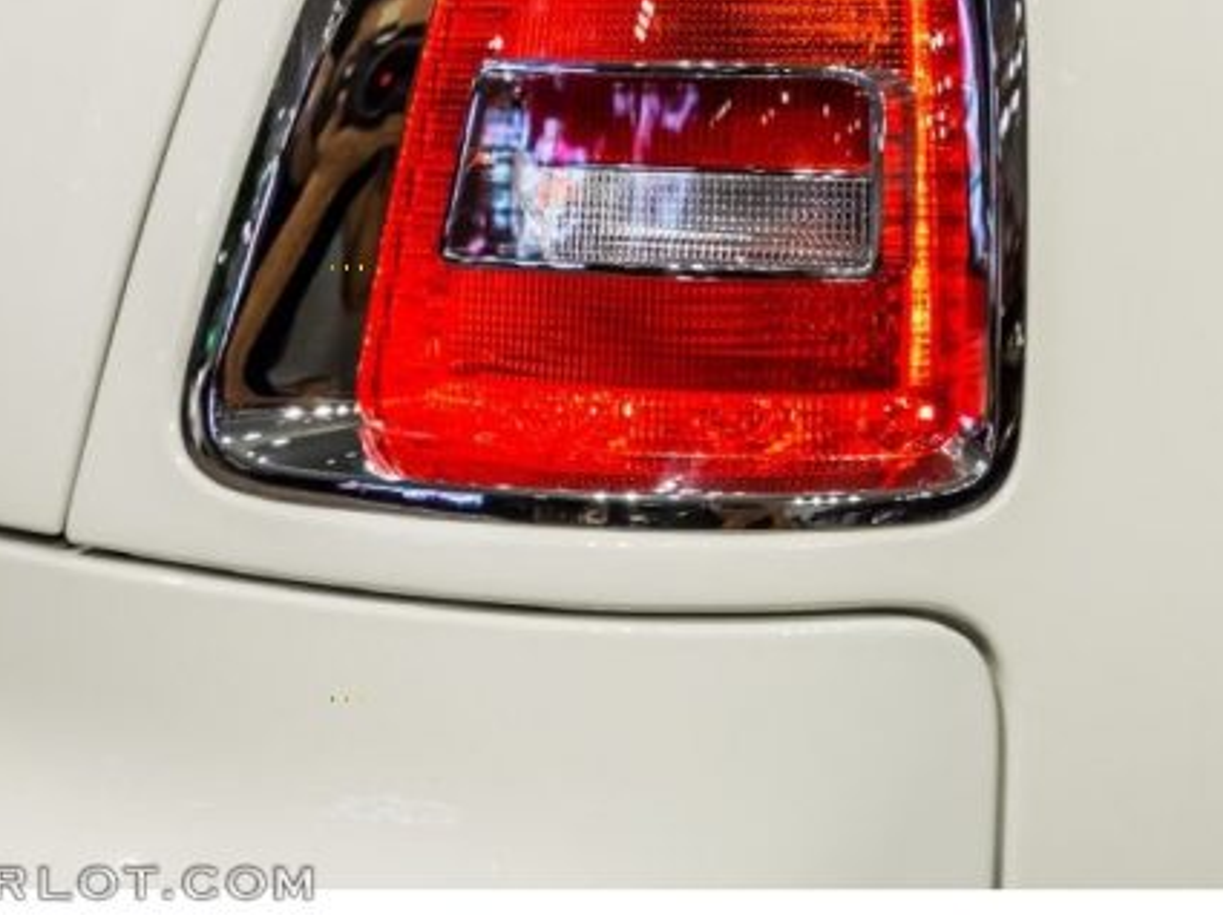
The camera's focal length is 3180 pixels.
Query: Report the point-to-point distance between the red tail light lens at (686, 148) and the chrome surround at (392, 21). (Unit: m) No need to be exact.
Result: roughly 0.11 m
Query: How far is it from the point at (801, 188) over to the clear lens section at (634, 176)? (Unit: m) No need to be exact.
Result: roughly 0.06 m
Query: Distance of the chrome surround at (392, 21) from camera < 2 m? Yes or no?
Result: yes
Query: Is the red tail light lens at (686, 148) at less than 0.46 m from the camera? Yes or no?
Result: no
